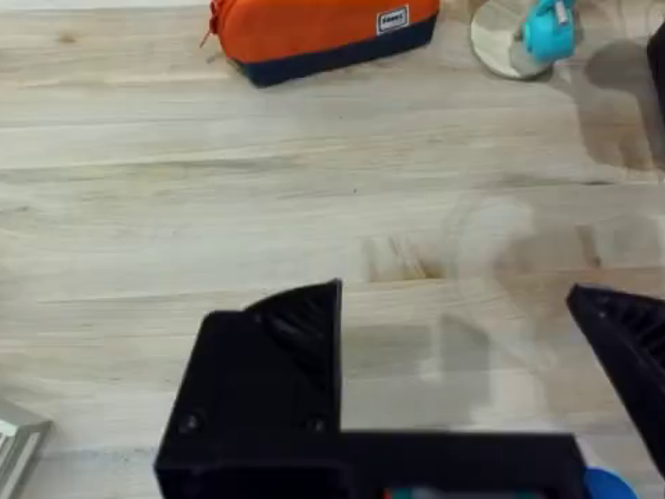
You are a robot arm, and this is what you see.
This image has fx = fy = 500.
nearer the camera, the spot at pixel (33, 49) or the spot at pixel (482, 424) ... the spot at pixel (482, 424)
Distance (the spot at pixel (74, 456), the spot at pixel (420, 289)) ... 36 cm
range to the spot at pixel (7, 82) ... 55 cm
